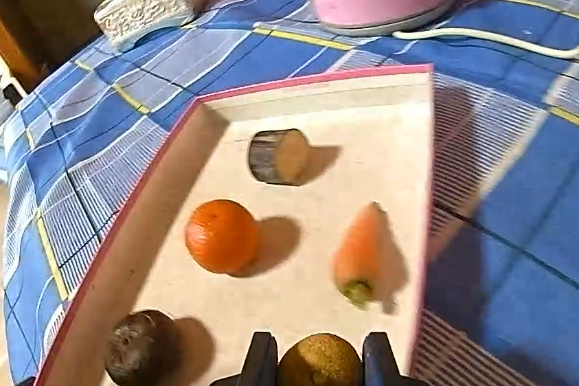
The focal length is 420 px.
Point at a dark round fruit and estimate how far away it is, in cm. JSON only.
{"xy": [141, 349], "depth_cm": 18.2}
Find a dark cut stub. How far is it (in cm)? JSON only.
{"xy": [279, 157], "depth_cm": 24.2}
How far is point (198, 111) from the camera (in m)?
0.318
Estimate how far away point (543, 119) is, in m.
0.234
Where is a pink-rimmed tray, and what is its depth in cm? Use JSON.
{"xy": [119, 246], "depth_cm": 24.8}
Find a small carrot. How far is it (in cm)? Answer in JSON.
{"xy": [362, 253], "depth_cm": 18.9}
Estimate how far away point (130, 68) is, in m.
0.555
